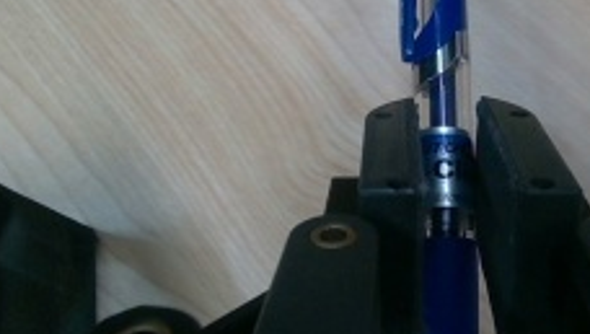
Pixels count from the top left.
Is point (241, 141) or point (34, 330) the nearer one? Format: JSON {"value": "point (34, 330)"}
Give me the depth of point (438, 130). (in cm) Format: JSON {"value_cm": 10.0}
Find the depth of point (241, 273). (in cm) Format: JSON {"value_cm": 15.8}
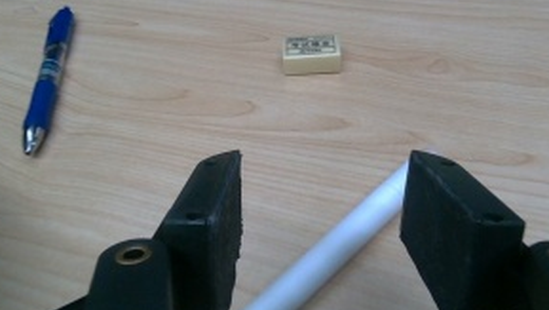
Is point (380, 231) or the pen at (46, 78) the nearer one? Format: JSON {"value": "point (380, 231)"}
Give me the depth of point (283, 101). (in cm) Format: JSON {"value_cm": 22.2}
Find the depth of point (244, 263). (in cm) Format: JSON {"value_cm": 16.0}
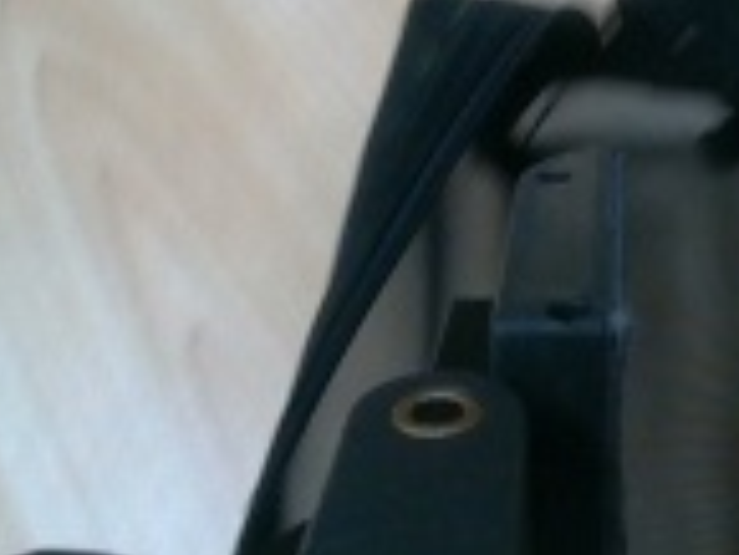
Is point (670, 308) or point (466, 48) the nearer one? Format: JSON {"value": "point (466, 48)"}
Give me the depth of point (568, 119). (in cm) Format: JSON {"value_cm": 22.4}
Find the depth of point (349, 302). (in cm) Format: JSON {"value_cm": 14.6}
